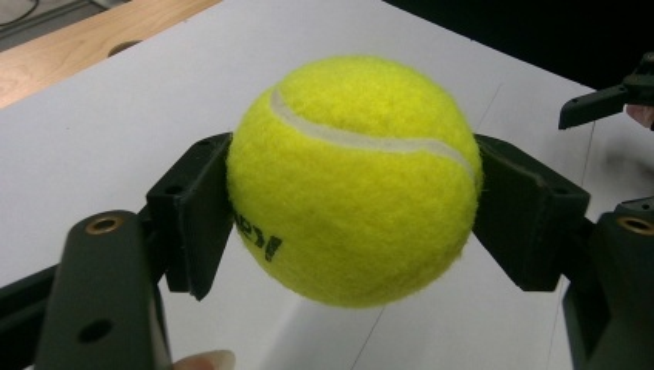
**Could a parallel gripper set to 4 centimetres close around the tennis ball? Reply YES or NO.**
NO.

